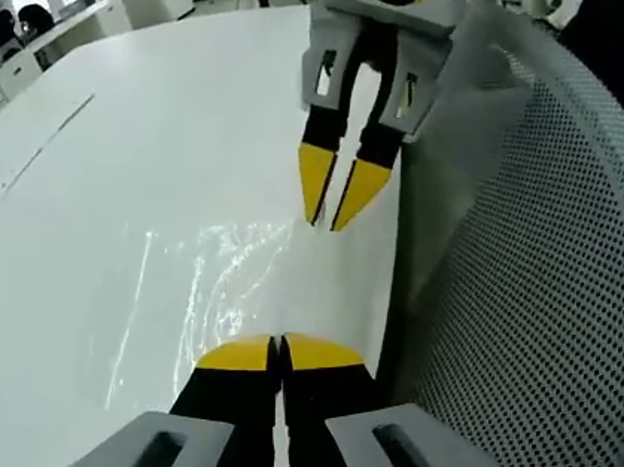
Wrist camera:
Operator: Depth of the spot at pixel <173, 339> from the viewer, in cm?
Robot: 21
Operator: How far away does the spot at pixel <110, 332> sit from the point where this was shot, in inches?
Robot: 8
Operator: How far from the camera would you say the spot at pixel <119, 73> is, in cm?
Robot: 54
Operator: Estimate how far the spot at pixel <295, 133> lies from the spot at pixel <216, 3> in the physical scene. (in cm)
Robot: 489
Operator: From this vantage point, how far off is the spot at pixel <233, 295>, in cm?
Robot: 23
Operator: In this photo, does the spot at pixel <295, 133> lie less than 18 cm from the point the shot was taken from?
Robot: no
